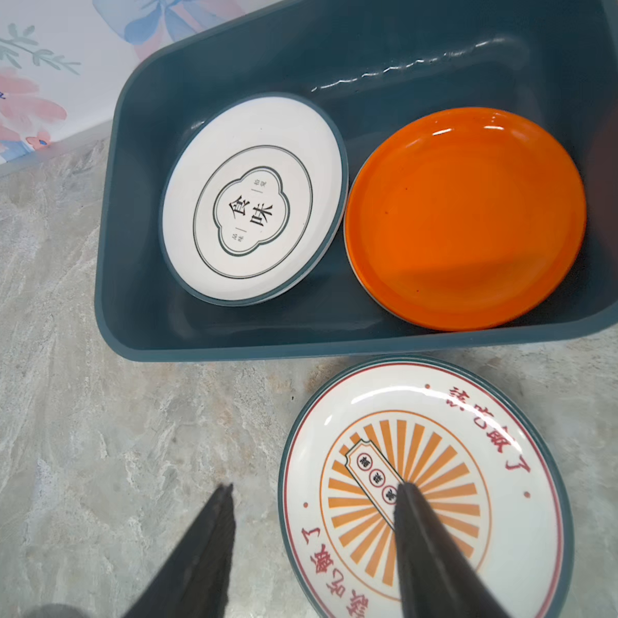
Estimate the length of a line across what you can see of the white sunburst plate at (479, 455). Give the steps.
Actual span ≈ 17.9 cm
Edge pixels: (278, 487), (563, 487)
Apparent span = 563 − 278 = 285 px
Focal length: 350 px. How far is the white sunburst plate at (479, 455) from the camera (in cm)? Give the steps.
Distance from the camera = focal length × actual span / apparent span = 350 × 17.9 / 285 = 22.0 cm
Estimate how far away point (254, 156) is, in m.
0.31
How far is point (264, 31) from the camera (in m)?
0.27
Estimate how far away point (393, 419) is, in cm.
24.9
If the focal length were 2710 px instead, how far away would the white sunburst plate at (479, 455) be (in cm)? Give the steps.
Distance from the camera = focal length × actual span / apparent span = 2710 × 17.9 / 285 = 170.2 cm
